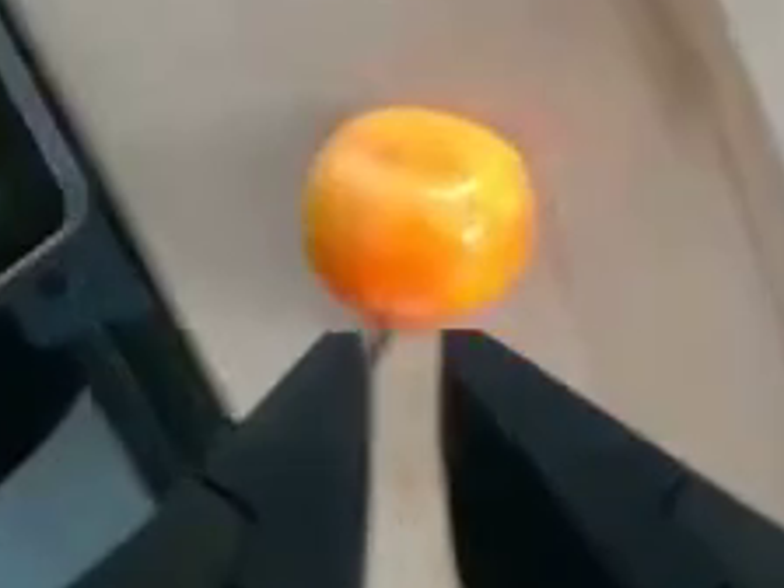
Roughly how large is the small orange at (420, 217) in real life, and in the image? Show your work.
True size ≈ 2.9 cm
Endpoints: (306, 217), (533, 217)
Size in pixels = 533 - 306 = 227 px
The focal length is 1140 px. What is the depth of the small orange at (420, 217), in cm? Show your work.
Depth = focal length × true size / size in pixels = 1140 × 2.9 / 227 = 14.6 cm
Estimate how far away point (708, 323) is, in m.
0.161
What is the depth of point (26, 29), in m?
0.173
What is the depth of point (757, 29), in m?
0.147
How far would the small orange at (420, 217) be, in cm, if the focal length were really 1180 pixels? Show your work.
Depth = focal length × true size / size in pixels = 1180 × 2.9 / 227 = 15.1 cm
